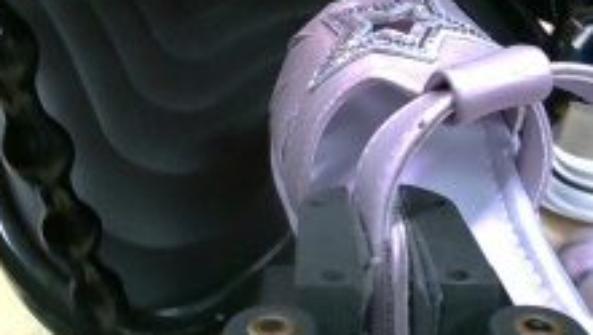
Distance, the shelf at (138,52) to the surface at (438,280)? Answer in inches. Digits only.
8.0
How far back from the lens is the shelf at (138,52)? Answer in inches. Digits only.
9.9
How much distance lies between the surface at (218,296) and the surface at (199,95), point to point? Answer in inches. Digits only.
3.6
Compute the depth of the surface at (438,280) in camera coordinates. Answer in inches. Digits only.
3.0
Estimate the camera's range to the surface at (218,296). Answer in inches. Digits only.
7.8
